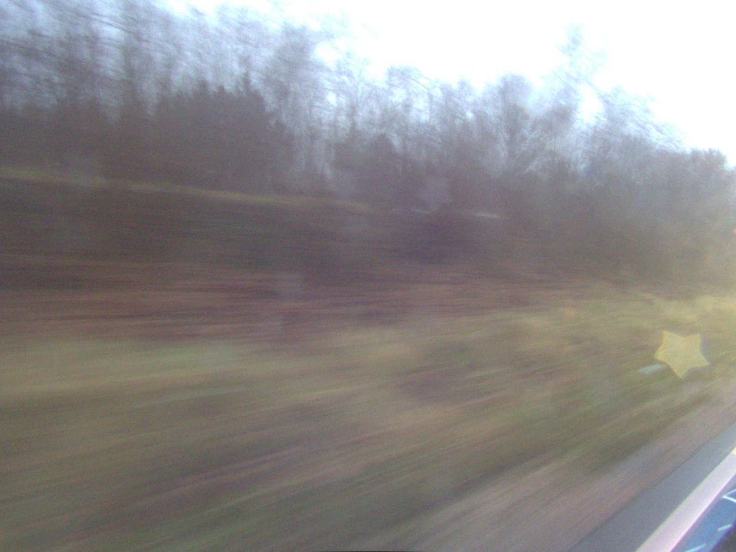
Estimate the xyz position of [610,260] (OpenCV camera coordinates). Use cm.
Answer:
(809, -50, 1519)

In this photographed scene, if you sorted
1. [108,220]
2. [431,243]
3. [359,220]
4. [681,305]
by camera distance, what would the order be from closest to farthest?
[108,220]
[359,220]
[431,243]
[681,305]

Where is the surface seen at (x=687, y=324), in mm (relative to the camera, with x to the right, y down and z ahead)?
(8683, 1252, 12376)

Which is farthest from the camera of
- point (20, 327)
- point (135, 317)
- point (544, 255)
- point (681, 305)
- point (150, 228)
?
point (681, 305)

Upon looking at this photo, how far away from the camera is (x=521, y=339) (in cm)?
687

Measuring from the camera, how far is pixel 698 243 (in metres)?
22.6

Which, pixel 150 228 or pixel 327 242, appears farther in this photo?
pixel 327 242

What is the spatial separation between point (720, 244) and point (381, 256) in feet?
75.5

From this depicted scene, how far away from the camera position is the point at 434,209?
27.8 ft

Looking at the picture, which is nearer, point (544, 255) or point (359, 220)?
point (359, 220)

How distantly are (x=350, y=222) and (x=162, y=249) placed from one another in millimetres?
3204

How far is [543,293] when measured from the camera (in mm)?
10156

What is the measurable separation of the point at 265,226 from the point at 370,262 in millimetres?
1943

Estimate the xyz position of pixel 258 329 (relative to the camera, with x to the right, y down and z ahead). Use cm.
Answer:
(-128, 60, 536)

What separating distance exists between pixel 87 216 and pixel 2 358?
1.78 meters

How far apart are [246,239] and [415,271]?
122 inches

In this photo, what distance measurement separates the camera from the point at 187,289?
544cm

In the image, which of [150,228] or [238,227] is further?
[238,227]

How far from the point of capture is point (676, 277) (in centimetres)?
1916

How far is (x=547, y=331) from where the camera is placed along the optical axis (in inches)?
308

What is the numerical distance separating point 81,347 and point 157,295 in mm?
1248

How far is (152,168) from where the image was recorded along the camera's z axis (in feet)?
17.4

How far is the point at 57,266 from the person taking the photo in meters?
4.69
